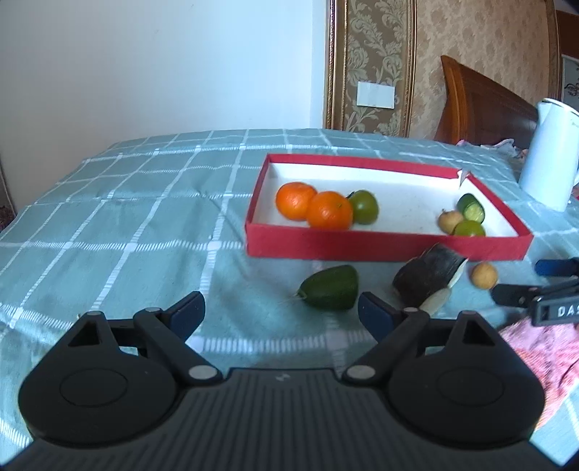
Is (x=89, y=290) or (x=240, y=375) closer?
(x=240, y=375)

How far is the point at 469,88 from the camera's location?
91.2cm

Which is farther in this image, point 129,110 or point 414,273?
point 129,110

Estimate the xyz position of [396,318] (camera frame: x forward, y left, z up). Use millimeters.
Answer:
(101, -48, -37)

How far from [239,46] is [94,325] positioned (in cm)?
88.3

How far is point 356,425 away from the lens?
42 mm

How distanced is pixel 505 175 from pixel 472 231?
0.48 m

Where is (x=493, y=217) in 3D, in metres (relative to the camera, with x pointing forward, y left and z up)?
(0.279, -0.283, 0.016)

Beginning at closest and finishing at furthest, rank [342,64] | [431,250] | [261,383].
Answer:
[261,383] < [431,250] < [342,64]

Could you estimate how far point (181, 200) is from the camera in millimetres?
311

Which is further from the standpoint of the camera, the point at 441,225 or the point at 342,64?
the point at 342,64

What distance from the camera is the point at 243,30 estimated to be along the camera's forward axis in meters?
0.68

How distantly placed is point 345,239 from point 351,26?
847mm

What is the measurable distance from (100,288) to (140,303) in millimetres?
46

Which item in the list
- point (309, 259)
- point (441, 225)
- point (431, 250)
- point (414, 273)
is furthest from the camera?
point (441, 225)

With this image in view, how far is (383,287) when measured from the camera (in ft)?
0.64

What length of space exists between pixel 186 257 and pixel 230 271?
0.04 meters

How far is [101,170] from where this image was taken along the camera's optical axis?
1.384ft

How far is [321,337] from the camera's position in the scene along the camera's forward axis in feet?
0.52

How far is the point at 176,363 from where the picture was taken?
6.3 cm

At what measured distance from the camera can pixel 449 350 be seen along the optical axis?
0.06 meters

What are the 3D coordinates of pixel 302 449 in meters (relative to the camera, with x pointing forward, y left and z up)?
(0.037, -0.004, -0.040)

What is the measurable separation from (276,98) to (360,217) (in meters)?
0.72
